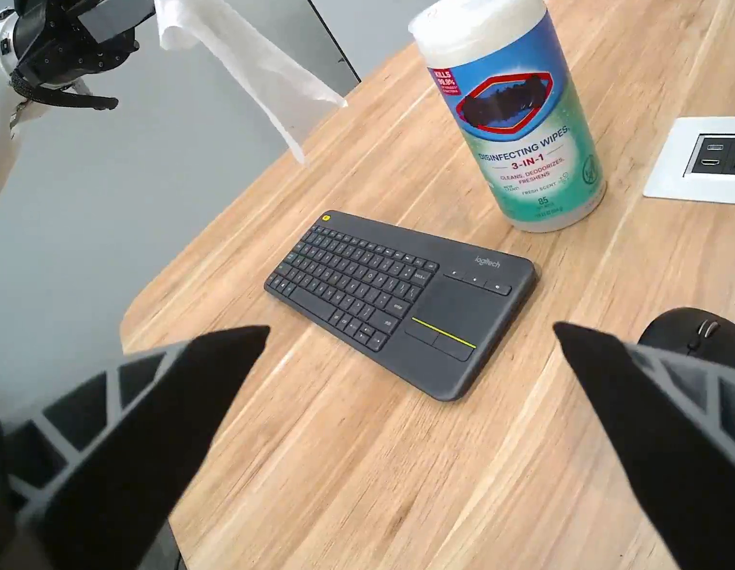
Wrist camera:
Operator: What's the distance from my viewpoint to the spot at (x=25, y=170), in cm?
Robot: About 168cm.
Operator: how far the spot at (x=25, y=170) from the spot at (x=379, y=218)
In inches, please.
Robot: About 69in.
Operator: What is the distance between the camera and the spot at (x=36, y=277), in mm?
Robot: About 1810mm.
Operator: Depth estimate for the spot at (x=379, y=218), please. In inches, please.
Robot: About 24in.
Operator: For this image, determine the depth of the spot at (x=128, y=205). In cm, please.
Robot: About 195cm.
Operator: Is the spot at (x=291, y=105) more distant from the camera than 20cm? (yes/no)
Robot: Yes.
